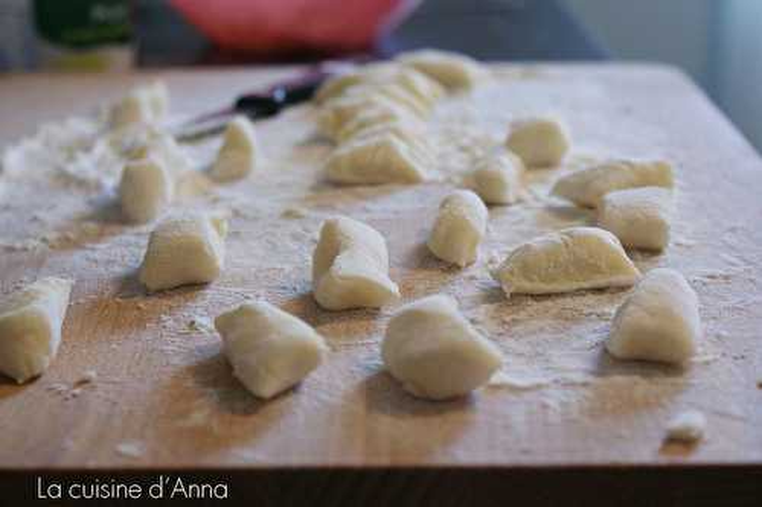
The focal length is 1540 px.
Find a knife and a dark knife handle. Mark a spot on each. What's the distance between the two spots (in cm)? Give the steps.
Knife: pixel (261, 102), depth ≈ 115.0 cm
Dark knife handle: pixel (278, 96), depth ≈ 115.8 cm
Difference in the image plane ≈ 1.3 cm
Depth difference = 115.8 - 115.0 = 0.8 cm
Distance = √(difference in the image plane² + depth difference²) = √(1.3² + 0.8²) = 1.5 cm
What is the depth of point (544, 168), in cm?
102.1
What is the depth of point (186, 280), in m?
0.862
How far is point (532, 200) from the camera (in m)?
0.967
